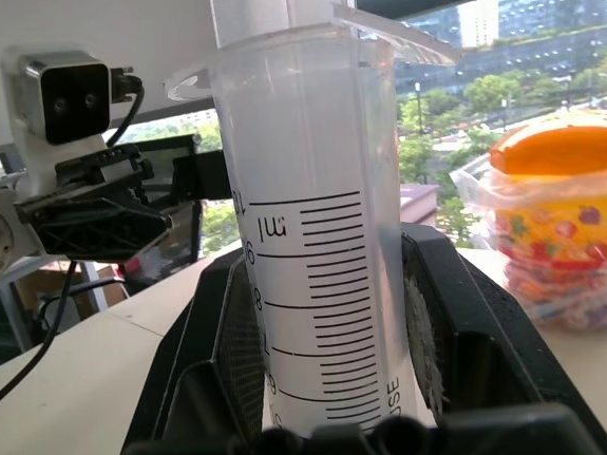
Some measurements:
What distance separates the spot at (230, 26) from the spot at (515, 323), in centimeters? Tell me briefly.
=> The real-world distance between the spot at (230, 26) and the spot at (515, 323) is approximately 6.7 centimeters.
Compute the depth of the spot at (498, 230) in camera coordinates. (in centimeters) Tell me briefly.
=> From the viewpoint of this photo, the spot at (498, 230) is 38.7 centimeters away.
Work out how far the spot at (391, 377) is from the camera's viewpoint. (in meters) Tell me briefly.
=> The camera is separated from the spot at (391, 377) by 0.084 meters.
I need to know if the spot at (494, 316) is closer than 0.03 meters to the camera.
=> Nope.
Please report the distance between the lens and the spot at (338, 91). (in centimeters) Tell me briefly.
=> In camera coordinates, the spot at (338, 91) has a depth of 7.1 centimeters.
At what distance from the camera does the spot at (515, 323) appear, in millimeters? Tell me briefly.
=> The spot at (515, 323) lies at roughly 63 millimeters from the camera.
